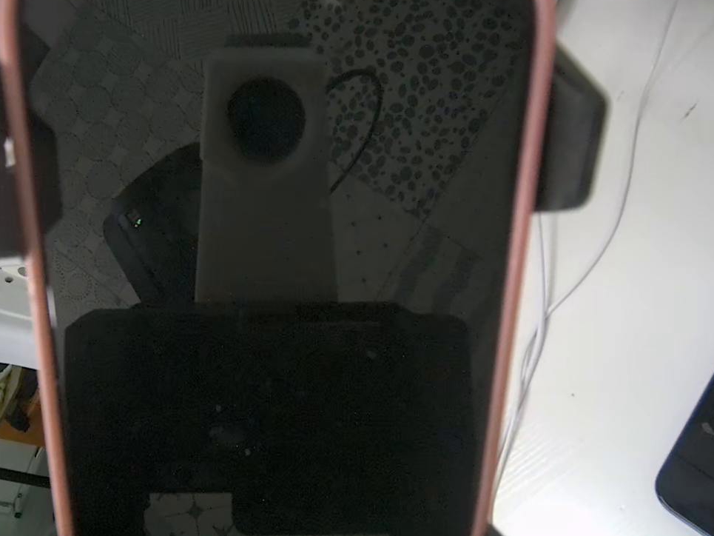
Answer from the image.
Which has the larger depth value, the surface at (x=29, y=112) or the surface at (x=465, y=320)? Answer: The surface at (x=465, y=320).
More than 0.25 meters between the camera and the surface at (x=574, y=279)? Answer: Yes.
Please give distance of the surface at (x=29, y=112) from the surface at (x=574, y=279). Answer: Roughly 0.354 meters.
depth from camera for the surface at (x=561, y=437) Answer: Roughly 0.330 meters.
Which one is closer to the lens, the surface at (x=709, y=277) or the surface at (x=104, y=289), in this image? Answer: The surface at (x=104, y=289).
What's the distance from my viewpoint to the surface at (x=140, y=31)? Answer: Roughly 0.062 meters.
